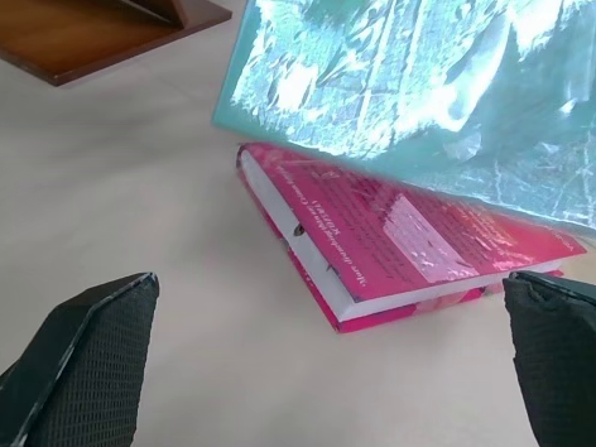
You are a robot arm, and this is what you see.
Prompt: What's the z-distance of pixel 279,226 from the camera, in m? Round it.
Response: 0.34 meters

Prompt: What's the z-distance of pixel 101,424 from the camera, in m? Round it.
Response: 0.07 meters

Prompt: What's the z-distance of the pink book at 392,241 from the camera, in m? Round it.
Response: 0.32 meters

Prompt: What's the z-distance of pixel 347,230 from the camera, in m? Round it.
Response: 0.32 meters

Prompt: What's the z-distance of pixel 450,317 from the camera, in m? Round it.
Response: 0.32 meters

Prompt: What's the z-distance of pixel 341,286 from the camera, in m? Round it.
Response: 0.28 meters

